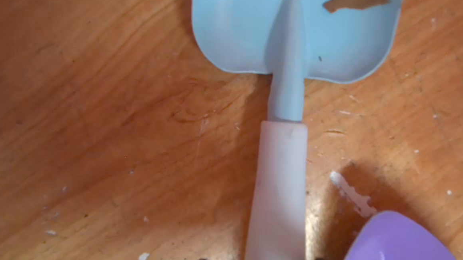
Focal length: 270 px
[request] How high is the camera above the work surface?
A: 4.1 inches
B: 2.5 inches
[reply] A
